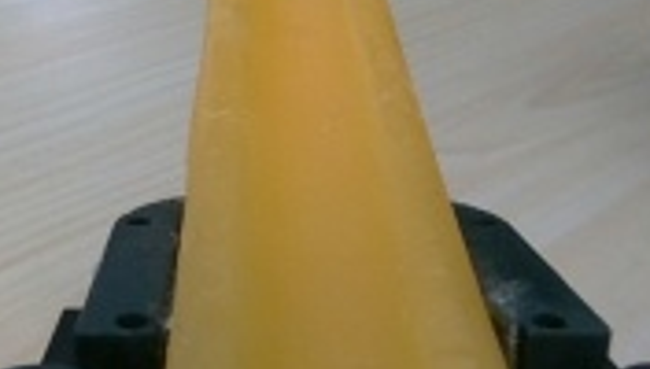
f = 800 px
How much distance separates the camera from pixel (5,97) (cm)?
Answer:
35 centimetres
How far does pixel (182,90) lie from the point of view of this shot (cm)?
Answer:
38 centimetres
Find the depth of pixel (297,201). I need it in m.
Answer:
0.09 metres
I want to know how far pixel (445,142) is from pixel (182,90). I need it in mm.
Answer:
124 millimetres
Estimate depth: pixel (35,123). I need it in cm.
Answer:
34 centimetres
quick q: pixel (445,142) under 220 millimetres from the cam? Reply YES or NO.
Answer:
NO
